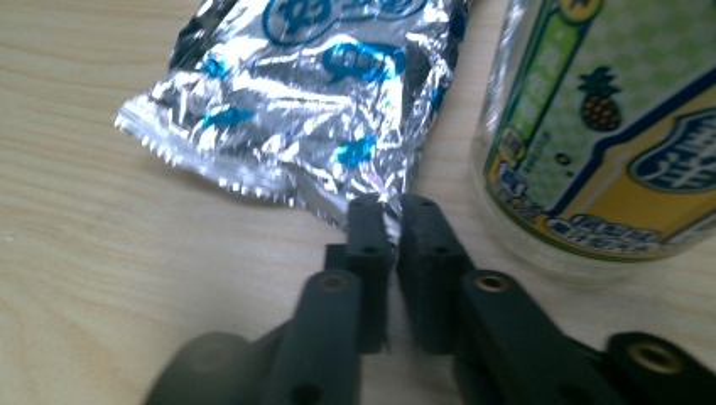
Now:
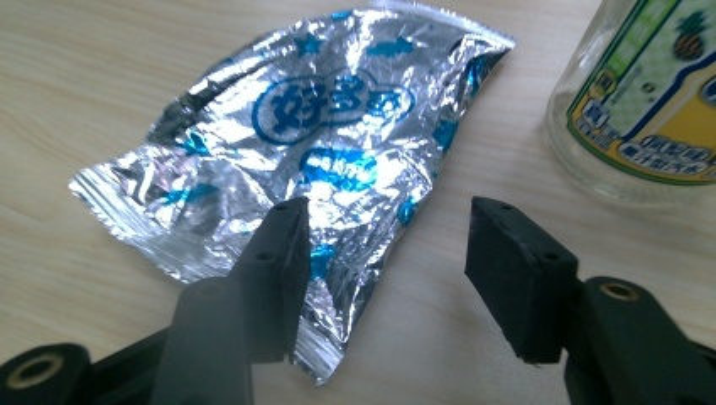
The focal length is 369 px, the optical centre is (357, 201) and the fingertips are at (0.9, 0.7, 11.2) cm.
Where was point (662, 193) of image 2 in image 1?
[611, 270]
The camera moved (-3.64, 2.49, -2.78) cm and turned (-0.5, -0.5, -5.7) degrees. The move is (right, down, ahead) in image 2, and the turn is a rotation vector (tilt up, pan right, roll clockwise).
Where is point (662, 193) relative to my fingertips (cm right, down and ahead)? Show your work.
Same point in image 1: (611, 270)
Lens distortion: small
Without the rotation = (611, 270) rotated by (0.5, 0.5, 5.7) degrees = (607, 292)
Parallax in y = 292 - 193 = 99 px
Pixels from centre = 292 - 201 = 91 px
Depth = (focal length * move down - pixels from centre * move ahead) / parallax = (369 * 2.49 - 91 * (-2.78)) / 99 = (918.81 - (-252.98)) / 99 = 1171.79 / 99 = 11.8 cm
Right of the camera ~ 9.9 cm
Down from the camera ~ -0.3 cm
From the fingertips = (right, down, depth) - fingertips = (9.9, -0.3, 11.8) - (0.9, 0.7, 11.2) = (9.0, -1.0, 0.6) cm
Would closing now pinch that exact spot? no
